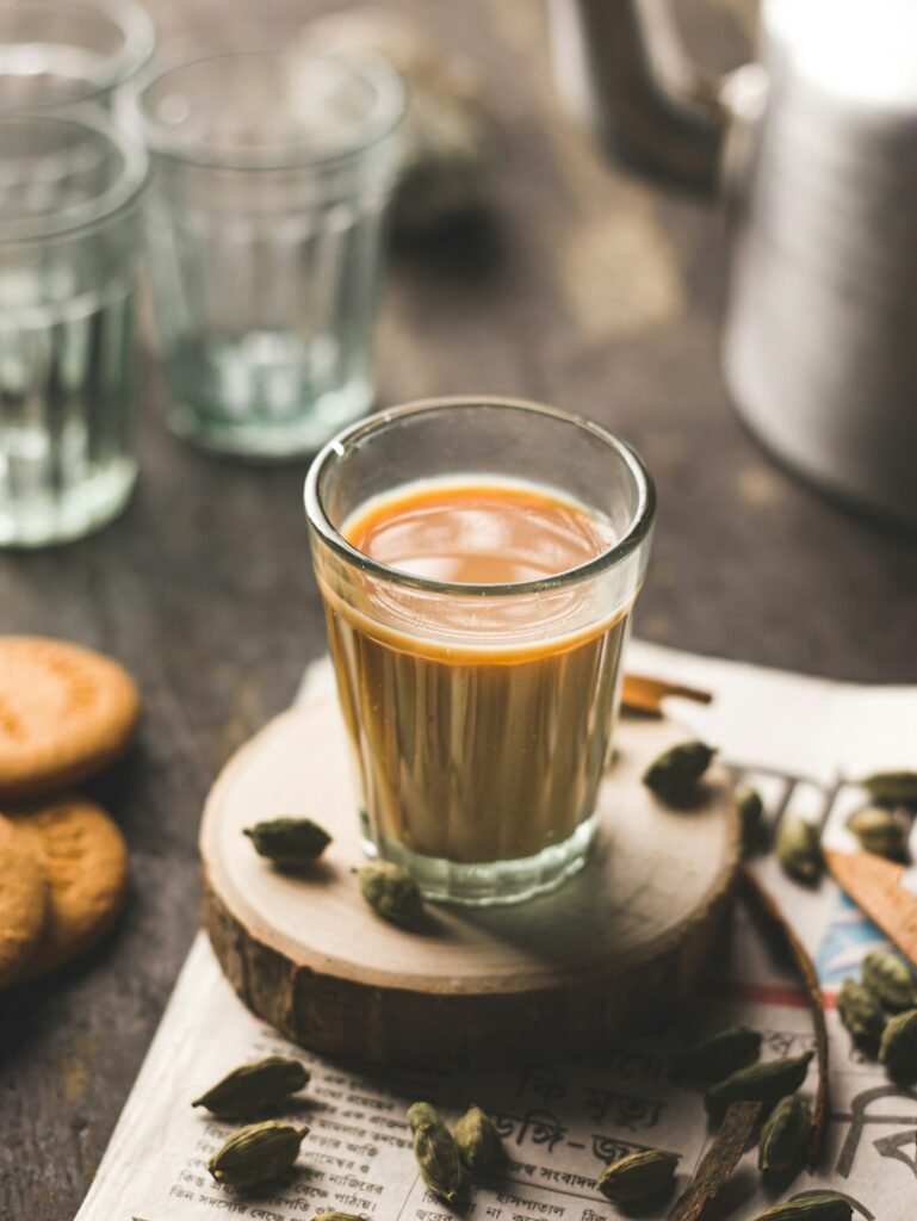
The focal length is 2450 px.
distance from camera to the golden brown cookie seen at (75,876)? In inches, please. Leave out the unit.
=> 19.2
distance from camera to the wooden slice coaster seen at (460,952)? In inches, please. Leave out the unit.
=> 18.0
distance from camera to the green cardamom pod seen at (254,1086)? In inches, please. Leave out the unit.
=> 17.8
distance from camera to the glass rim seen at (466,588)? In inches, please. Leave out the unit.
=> 16.7
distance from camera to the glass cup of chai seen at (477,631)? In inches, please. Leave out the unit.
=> 17.1
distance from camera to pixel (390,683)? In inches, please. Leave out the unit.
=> 17.8
